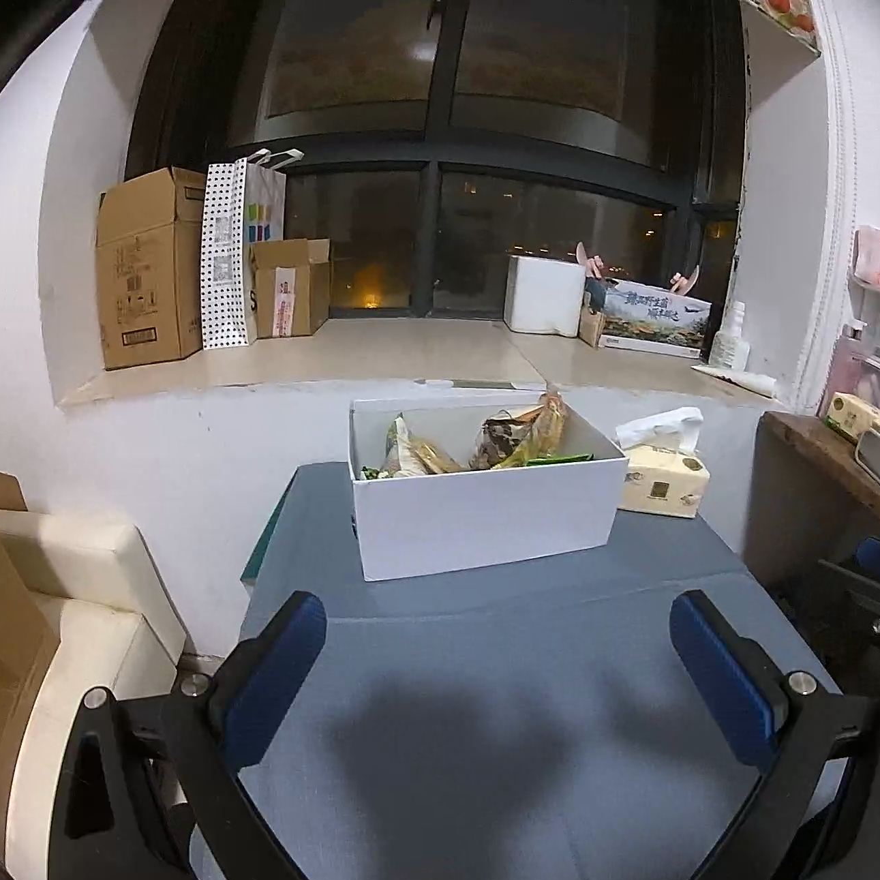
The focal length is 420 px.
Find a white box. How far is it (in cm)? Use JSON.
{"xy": [472, 518], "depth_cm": 40.3}
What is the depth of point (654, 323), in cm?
90.7
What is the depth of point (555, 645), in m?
0.359
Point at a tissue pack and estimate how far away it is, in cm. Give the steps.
Pixel: (665, 481)
Edges: (661, 515), (670, 449)
Size in pixels = sqrt((670 - 661)^2 + (515 - 449)^2) = 67 px
Real size ≈ 9.2 cm
Depth = focal length * real size / size in pixels = 420 * 9.2 / 67 = 57.7 cm
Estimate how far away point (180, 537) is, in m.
0.610
